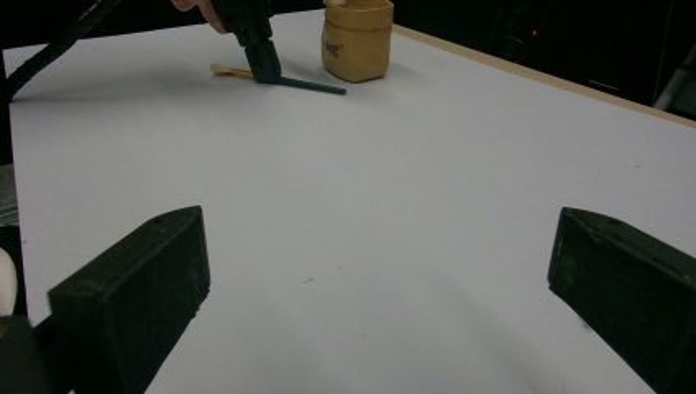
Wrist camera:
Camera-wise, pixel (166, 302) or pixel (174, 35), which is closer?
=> pixel (166, 302)
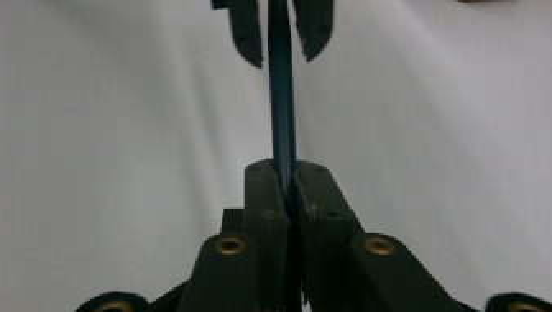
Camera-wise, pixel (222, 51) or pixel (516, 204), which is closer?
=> pixel (516, 204)
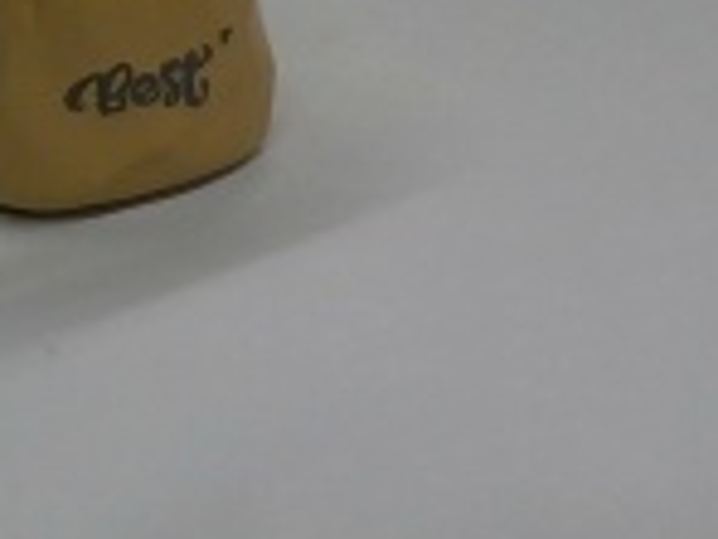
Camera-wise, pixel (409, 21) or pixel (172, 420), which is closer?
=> pixel (172, 420)
